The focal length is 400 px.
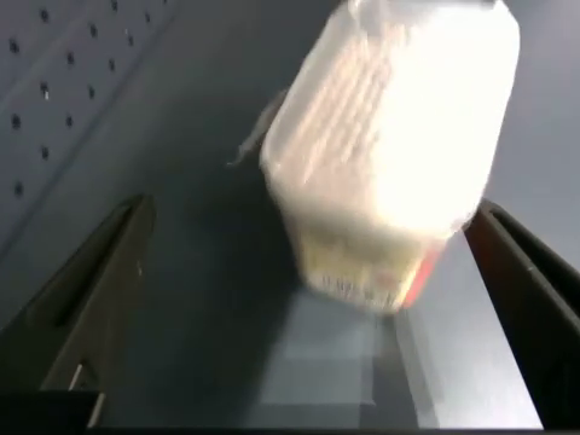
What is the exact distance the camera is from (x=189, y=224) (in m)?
0.208

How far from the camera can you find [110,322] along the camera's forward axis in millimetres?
91

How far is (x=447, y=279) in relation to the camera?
0.555 ft

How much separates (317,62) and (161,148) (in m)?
0.141

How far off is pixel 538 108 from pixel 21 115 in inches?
10.69

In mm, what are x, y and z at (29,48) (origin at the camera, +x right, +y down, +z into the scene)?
(-136, -88, 204)

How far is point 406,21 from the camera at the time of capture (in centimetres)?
12.6

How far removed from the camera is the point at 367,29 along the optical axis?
12.8cm

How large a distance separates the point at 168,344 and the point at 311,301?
6.6 cm

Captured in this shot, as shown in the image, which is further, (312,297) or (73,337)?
(312,297)

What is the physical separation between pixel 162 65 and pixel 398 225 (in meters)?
0.235

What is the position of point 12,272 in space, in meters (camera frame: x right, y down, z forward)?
(-0.150, 0.030, 0.209)

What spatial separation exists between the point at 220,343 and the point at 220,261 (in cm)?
4.0

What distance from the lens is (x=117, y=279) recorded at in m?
0.096

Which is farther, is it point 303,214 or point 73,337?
point 303,214

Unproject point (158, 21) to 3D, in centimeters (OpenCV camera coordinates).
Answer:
(-9.7, -14.6, 29.4)

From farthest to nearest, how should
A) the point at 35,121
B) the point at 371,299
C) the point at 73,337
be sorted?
1. the point at 35,121
2. the point at 371,299
3. the point at 73,337

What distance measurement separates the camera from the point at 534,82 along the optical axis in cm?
21.6

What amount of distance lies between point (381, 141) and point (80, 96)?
0.213 meters

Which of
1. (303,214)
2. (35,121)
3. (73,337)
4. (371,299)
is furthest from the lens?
(35,121)

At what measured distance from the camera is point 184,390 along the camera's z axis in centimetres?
16.4

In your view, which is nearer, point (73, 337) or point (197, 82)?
point (73, 337)

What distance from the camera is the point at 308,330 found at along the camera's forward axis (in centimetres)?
16.7
